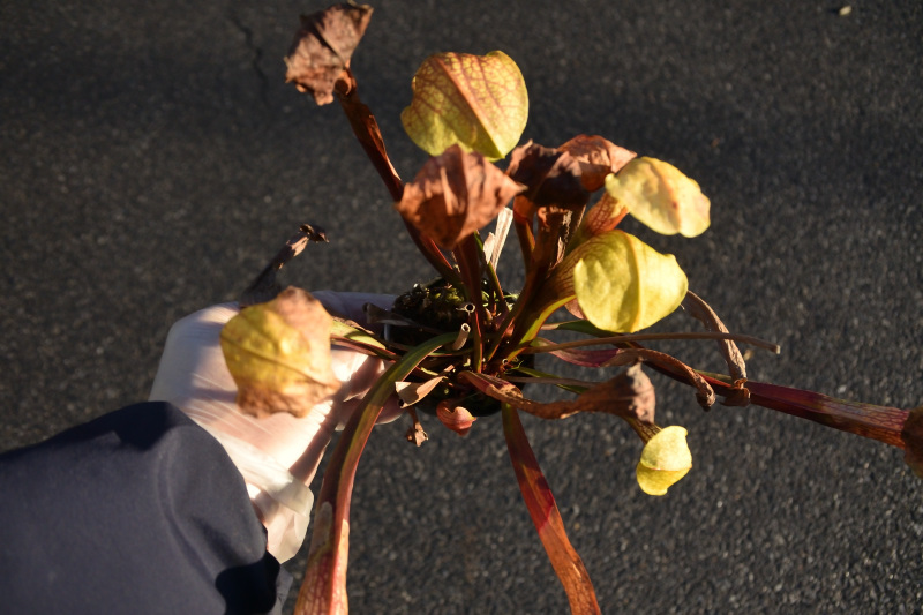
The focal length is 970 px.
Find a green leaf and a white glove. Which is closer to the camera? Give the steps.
Green leaf: pixel (467, 104), depth ≈ 47.4 cm
White glove: pixel (278, 434), depth ≈ 61.3 cm
Depths: 47.4 < 61.3
Closer: green leaf
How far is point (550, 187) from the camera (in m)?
0.462
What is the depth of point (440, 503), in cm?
91.7
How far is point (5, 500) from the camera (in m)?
0.477
